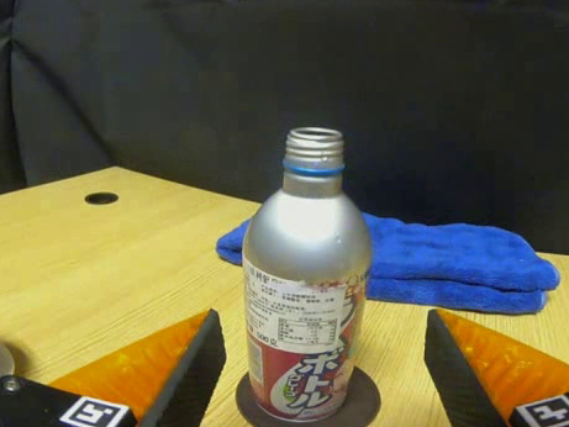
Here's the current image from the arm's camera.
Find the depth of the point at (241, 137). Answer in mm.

482 millimeters.

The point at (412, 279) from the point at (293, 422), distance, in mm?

170 millimeters.

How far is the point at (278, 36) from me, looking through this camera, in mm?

391 millimeters.

